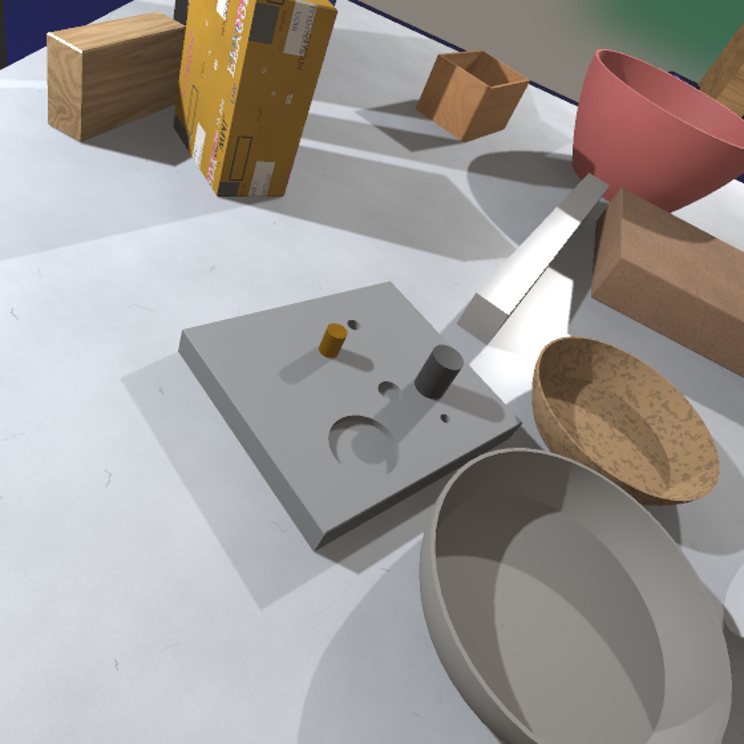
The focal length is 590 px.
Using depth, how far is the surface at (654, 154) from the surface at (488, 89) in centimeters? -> 14.6
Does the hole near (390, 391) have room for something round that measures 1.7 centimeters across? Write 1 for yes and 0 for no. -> 0
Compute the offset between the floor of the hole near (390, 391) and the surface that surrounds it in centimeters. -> 0.3
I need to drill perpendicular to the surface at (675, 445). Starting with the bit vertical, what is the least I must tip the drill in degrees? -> 58
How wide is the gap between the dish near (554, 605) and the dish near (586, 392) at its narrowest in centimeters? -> 1.0
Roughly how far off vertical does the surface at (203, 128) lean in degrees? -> 0
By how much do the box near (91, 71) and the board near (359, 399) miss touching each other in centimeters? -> 15.3
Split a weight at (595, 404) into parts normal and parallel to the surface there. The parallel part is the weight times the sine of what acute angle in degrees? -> 0
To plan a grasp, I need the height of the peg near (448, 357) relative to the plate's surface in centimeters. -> 2.0
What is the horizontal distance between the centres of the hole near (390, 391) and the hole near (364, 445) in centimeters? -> 3.4
